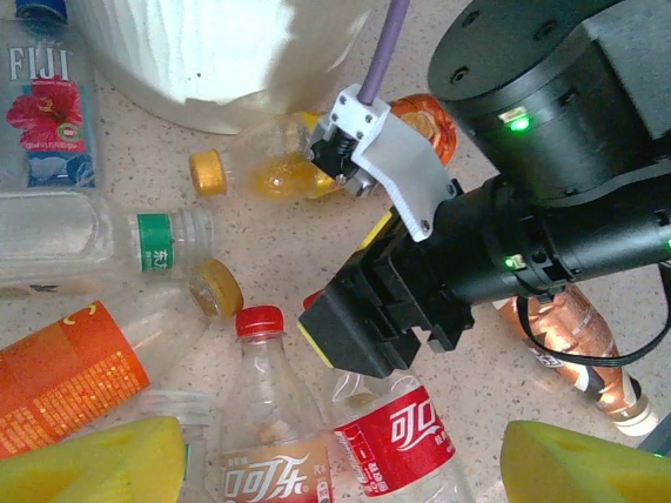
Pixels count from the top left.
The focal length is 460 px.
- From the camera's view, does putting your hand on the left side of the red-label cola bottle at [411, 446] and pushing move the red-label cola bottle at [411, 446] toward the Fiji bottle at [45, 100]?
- No.
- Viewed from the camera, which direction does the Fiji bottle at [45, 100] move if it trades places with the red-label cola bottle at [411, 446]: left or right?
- Right.
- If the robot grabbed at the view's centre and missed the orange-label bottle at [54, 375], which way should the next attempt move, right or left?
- Left.
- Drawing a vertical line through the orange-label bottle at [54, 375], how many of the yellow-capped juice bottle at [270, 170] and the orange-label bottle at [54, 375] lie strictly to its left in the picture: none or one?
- None.
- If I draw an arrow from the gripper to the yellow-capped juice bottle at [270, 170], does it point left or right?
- Left.
